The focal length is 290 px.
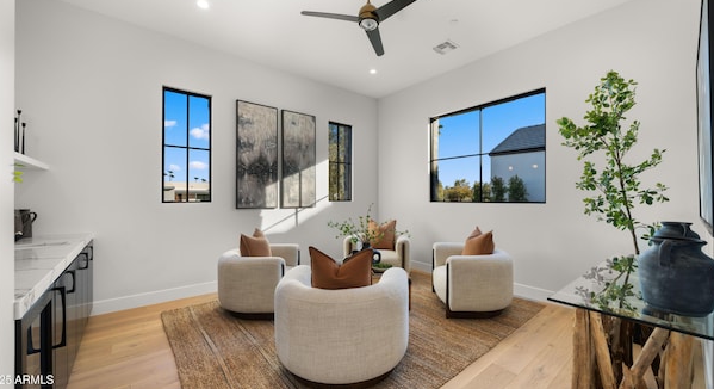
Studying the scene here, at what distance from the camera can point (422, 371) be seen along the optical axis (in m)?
2.01

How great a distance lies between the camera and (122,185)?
3.18m

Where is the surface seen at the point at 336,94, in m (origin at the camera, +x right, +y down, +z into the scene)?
(-0.33, -1.67, 4.90)

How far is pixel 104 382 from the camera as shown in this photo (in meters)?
1.97

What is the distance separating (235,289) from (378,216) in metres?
3.08

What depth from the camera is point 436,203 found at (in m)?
4.45

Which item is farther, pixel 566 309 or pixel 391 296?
pixel 566 309

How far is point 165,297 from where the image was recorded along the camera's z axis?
11.1 ft

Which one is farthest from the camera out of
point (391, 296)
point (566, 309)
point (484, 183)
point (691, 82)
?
point (484, 183)

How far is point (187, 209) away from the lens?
11.7 ft

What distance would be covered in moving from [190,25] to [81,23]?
965 mm

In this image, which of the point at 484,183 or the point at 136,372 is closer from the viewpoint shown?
the point at 136,372

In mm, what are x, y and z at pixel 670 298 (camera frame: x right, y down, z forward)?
(1205, 400, 1090)

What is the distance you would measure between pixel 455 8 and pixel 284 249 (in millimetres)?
3151

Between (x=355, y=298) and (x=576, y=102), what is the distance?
3.11 m

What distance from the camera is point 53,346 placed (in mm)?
1506

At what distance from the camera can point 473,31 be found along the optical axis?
3.22 metres

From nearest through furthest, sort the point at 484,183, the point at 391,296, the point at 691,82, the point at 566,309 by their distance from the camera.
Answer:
1. the point at 391,296
2. the point at 691,82
3. the point at 566,309
4. the point at 484,183

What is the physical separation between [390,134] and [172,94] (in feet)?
10.7

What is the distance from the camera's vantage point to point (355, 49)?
3669mm

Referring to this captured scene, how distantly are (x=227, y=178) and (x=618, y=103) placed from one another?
3.98 meters

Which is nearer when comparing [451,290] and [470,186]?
[451,290]

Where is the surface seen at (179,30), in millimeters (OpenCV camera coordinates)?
(-1990, -1844, 3332)
